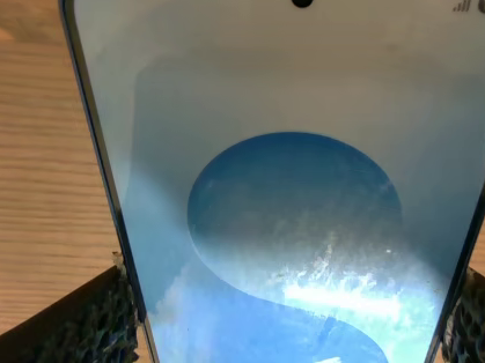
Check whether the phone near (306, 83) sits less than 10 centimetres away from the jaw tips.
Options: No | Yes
Yes
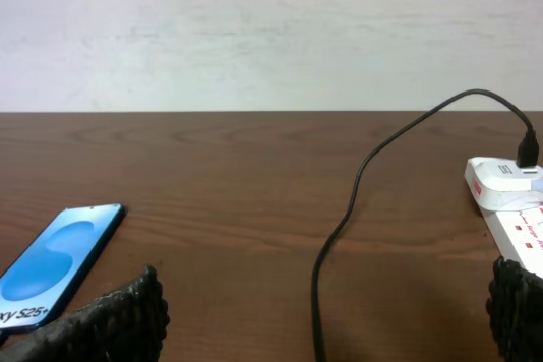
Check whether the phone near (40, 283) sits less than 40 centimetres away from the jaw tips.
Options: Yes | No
Yes
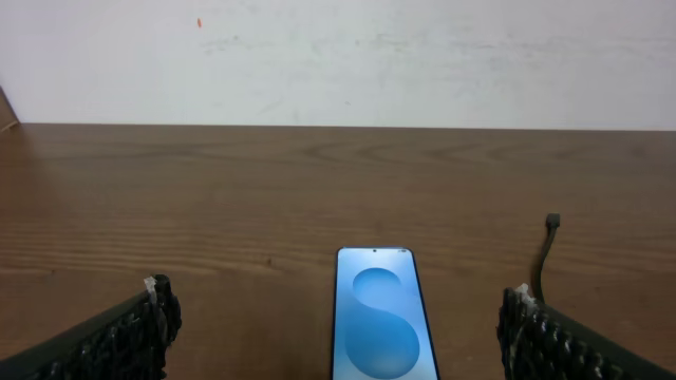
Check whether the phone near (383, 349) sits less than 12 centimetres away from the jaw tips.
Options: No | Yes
No
